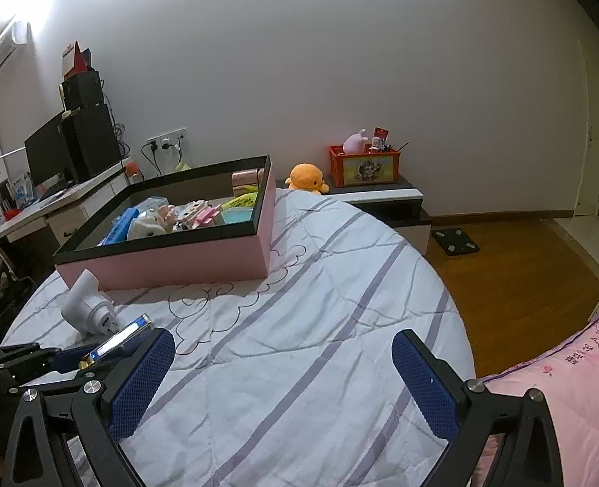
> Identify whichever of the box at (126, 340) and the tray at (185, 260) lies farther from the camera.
The tray.
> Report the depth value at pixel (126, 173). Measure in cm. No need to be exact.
115 centimetres.
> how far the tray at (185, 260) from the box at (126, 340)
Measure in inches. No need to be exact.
4 inches.
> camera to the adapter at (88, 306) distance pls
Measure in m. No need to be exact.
0.17 metres.
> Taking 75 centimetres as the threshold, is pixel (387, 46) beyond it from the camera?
Yep.
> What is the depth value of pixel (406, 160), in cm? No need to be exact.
136 centimetres.
